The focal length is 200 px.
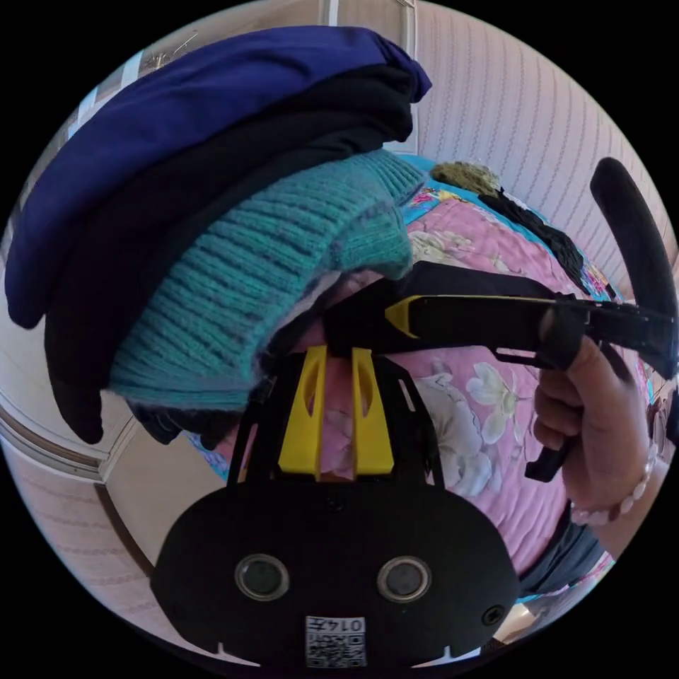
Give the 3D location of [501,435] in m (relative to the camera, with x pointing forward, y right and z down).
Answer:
(0.146, 0.154, 0.085)

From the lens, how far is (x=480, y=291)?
24.1cm

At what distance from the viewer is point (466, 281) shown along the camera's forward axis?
247 mm

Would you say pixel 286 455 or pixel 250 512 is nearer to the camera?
pixel 250 512

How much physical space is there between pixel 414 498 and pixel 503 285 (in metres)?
0.358

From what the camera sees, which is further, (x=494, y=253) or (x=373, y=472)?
(x=494, y=253)

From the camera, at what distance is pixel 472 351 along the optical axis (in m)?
0.188

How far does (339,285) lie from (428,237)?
0.245 meters

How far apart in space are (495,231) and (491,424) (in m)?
0.532

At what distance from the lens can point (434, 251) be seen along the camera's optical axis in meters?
0.307

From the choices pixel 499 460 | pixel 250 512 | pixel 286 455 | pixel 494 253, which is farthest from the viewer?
pixel 494 253

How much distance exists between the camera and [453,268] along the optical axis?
258mm

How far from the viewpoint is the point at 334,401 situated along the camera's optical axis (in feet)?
0.553

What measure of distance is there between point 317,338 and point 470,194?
985 mm

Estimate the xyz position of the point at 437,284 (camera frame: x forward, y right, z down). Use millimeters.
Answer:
(234, 123, -81)

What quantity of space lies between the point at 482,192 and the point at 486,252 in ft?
2.469

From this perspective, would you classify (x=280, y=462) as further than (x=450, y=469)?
No

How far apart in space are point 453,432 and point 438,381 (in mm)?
49

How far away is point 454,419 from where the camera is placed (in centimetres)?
15.5

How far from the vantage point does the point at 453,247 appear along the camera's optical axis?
1.053 feet

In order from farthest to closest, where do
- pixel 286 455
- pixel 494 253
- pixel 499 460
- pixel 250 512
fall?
pixel 494 253 → pixel 499 460 → pixel 286 455 → pixel 250 512

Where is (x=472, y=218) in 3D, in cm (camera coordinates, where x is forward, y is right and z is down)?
(42.7, 37.4, -37.1)

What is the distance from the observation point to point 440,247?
1.039 feet
